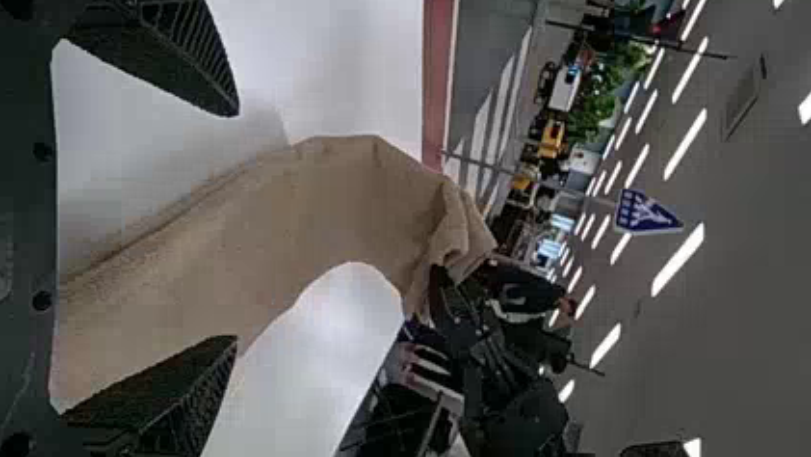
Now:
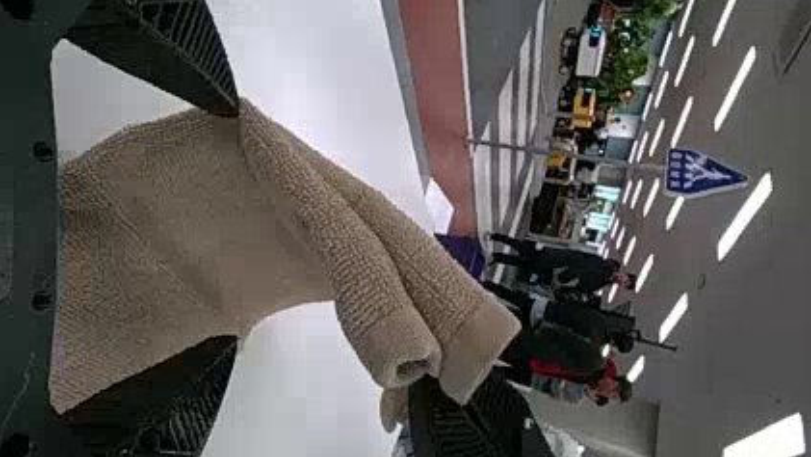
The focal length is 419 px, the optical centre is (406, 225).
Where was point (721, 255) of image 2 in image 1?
[655, 291]
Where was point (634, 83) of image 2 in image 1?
[600, 124]
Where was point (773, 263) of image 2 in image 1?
[696, 304]
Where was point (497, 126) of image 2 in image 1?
[471, 142]
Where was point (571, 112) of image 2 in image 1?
[539, 141]
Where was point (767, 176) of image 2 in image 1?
[701, 226]
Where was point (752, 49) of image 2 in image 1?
[704, 111]
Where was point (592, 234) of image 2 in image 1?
[542, 260]
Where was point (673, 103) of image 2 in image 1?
[631, 147]
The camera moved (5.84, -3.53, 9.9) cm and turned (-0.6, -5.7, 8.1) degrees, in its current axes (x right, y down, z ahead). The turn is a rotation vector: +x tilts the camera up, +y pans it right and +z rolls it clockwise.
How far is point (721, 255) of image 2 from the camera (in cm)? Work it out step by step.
Match in image 1: (655, 291)
Lens distortion: small
Corrected for the turn = (655, 291) rotated by (0.6, 5.7, -8.1) degrees = (722, 250)
Disparity in y = 250 - 255 = -5 px, too small to triangulate
Estimated depth ≈ 450.8 cm
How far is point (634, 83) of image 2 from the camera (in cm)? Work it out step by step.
Match in image 1: (600, 124)
Lens distortion: small
Corrected for the turn = (600, 124) rotated by (0.6, 5.7, -8.1) degrees = (636, 83)
Disparity in x = 636 - 634 = 2 px, too small to triangulate
Estimated depth ≈ 737.0 cm
